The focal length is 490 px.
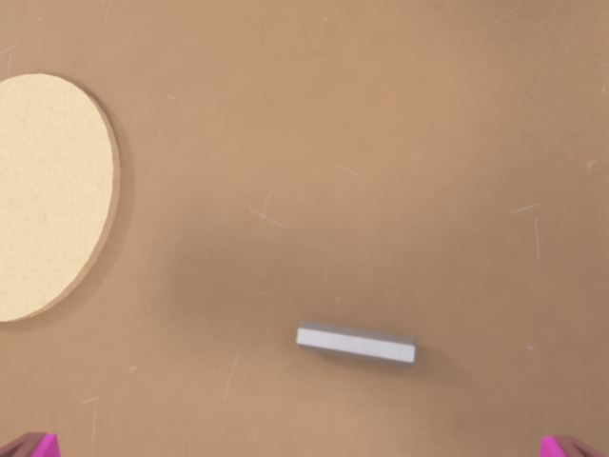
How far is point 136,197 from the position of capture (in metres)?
0.177

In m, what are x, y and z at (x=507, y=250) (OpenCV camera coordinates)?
(0.056, 0.006, 0.134)

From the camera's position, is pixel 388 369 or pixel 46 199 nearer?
pixel 388 369

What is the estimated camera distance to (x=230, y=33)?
0.577 feet

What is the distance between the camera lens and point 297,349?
5.86 inches

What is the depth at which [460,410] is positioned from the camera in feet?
0.432

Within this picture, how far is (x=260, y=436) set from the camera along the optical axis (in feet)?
0.486

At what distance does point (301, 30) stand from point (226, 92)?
0.109 ft

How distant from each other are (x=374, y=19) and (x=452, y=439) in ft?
0.422

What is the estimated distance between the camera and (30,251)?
0.603 ft

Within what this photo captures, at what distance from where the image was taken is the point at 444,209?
0.141 m

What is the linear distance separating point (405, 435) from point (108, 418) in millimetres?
100

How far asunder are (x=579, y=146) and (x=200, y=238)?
11.8cm

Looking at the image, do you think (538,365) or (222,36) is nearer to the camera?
(538,365)

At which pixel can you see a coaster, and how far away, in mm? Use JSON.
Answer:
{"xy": [51, 190], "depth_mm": 186}

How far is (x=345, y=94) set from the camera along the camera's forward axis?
0.157 meters

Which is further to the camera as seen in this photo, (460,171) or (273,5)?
(273,5)

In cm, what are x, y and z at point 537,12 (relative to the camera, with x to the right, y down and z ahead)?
(6.8, -6.3, 14.2)
